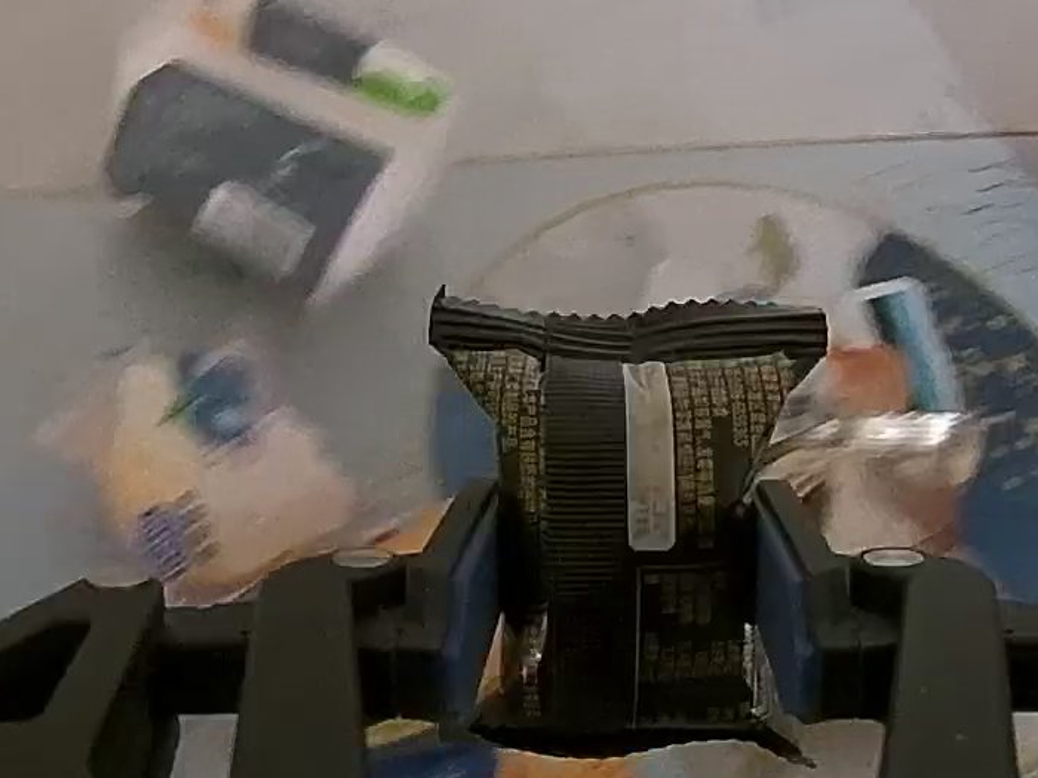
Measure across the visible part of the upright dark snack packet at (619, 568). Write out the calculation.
Actual size ≈ 5.1 cm
Edge pixels: (614, 731), (629, 316)
Size in pixels = √((629 - 614)² + (731 - 316)²) = 415 px
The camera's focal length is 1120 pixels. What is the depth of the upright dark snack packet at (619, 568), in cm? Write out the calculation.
Distance from the camera = focal length × actual size / size in pixels = 1120 × 5.1 / 415 = 13.8 cm
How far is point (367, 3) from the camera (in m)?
0.462
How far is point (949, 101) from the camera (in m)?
0.520
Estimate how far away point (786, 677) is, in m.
0.103
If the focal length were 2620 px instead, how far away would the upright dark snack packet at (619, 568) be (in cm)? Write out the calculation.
Distance from the camera = focal length × actual size / size in pixels = 2620 × 5.1 / 415 = 32.2 cm
